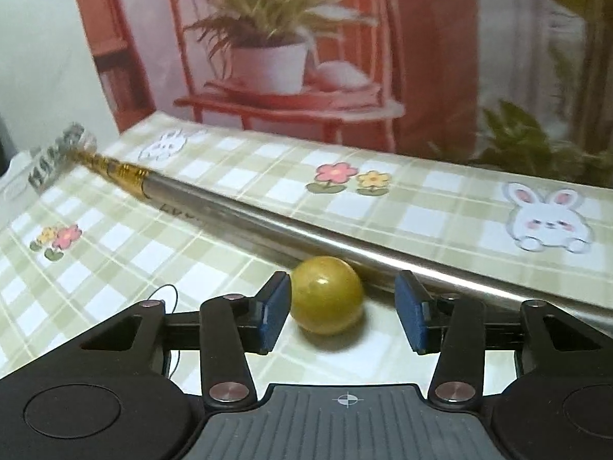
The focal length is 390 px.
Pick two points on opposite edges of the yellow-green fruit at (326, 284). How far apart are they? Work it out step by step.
Physical span ≈ 4.9 cm
Edges: (326, 256), (328, 336)
Span in pixels = √((328 − 326)² + (336 − 256)²) = 80 px
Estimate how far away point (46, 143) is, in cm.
115.3
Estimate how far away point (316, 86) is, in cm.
60.8
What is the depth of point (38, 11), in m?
0.931
